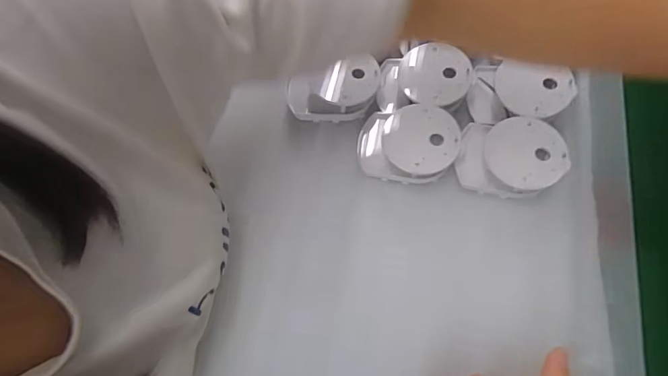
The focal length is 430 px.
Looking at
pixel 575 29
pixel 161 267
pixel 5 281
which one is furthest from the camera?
pixel 161 267

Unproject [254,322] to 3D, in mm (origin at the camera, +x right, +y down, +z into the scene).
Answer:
(-62, 105, 337)

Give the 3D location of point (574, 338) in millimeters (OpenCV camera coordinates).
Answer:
(181, 113, 326)

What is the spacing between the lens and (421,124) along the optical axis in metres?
0.36

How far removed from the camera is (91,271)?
0.23 meters

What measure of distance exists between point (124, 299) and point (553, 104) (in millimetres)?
351

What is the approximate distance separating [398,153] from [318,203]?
8.0 centimetres

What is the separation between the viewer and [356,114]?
15.43 inches

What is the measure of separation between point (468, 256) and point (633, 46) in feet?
0.62

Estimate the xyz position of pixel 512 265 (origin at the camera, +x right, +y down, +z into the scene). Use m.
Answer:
(0.145, 0.063, 0.351)

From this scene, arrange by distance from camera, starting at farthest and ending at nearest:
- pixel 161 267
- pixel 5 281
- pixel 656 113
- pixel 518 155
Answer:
pixel 656 113
pixel 518 155
pixel 161 267
pixel 5 281

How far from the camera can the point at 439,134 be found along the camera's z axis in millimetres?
359

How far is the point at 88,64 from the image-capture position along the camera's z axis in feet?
0.64

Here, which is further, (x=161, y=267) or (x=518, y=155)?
(x=518, y=155)

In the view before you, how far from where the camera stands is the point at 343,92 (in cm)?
36.9

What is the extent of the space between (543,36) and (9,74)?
0.25m

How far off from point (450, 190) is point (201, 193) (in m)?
0.21

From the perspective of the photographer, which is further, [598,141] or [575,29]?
[598,141]

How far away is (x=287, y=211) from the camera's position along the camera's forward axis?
0.37 meters

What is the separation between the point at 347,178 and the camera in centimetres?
37.4

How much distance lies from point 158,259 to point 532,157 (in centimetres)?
28.5

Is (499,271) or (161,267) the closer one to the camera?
(161,267)

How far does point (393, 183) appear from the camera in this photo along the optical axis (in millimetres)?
378
